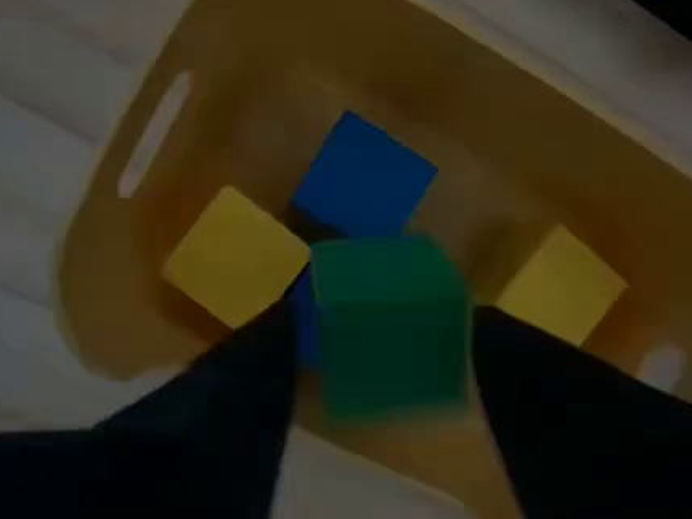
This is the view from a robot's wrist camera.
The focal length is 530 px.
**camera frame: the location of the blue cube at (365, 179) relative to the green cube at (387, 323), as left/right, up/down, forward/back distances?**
0.003 meters to the left / 0.033 meters up / 0.036 meters forward

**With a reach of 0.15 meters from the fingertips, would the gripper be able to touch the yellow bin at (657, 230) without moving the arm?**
yes

